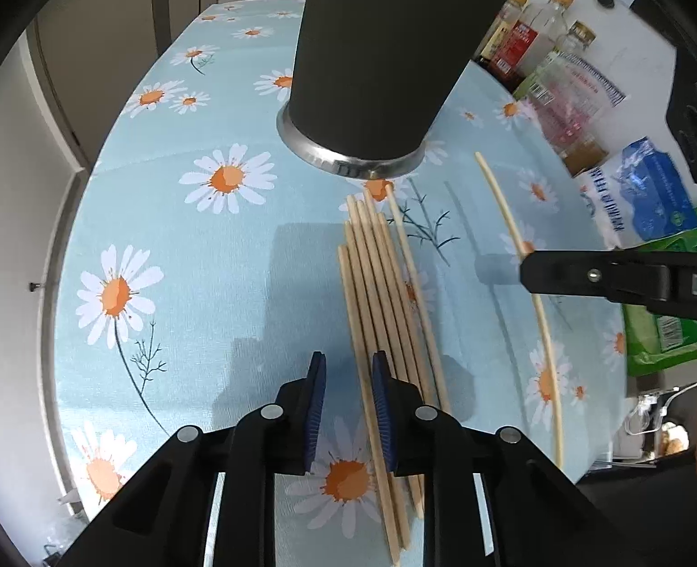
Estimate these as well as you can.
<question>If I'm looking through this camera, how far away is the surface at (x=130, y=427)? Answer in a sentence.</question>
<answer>The z-distance from the camera to the surface at (x=130, y=427) is 9.5 centimetres.</answer>
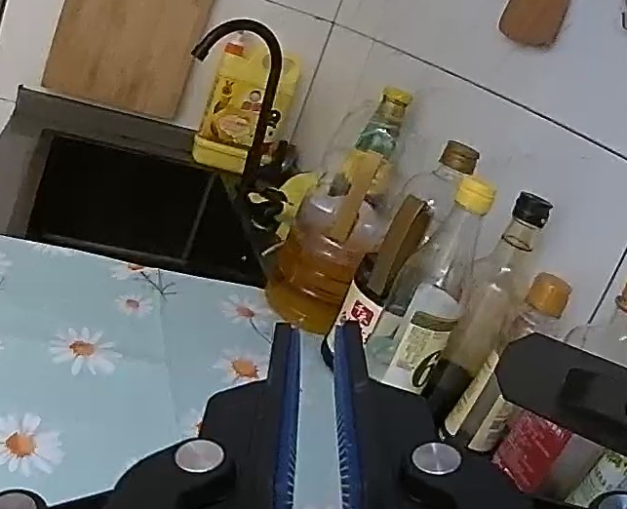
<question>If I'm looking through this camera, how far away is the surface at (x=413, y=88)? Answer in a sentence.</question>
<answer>The z-distance from the camera to the surface at (x=413, y=88) is 79.8 centimetres.</answer>
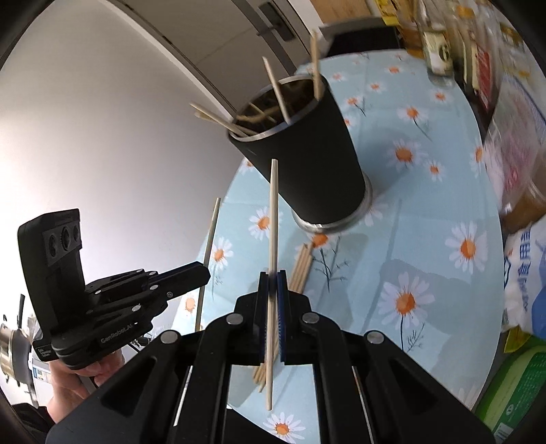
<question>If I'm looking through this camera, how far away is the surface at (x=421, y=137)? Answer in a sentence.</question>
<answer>The z-distance from the camera to the surface at (x=421, y=137) is 24.1 centimetres.</answer>
